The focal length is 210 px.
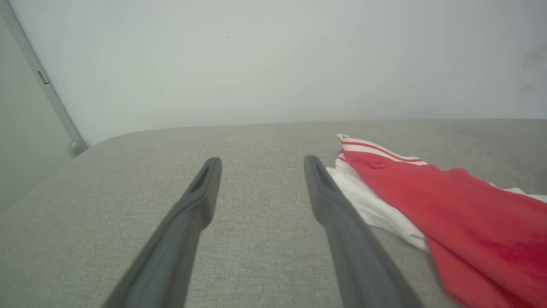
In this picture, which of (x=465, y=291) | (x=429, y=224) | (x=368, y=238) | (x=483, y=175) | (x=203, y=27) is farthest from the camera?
(x=203, y=27)

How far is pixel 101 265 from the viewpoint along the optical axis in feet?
0.626

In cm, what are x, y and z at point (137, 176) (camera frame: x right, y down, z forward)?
(-19.8, 4.2, 30.4)

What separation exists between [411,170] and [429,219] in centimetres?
5.6

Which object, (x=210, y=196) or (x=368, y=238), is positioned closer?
(x=368, y=238)

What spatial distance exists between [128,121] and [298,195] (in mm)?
660

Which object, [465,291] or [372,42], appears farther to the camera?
[372,42]

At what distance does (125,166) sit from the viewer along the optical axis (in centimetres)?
33.0

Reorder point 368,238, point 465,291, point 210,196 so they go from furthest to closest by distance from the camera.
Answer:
point 465,291, point 210,196, point 368,238

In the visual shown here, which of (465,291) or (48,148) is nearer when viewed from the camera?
(465,291)

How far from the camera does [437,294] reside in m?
0.157

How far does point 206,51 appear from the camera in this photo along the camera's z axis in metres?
0.550

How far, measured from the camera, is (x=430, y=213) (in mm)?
183

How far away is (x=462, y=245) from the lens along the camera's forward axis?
0.513ft

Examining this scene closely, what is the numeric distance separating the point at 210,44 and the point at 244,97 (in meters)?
0.163

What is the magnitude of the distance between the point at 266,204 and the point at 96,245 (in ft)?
0.598

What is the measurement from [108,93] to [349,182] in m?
0.725

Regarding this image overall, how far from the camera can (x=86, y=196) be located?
0.899ft

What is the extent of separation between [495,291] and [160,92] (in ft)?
2.401

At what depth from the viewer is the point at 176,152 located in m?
0.359

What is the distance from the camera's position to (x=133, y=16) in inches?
19.98

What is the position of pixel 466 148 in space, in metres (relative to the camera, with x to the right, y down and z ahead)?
(0.311, 0.001, 0.321)

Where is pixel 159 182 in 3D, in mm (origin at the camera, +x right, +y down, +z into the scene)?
(-156, 48, 287)
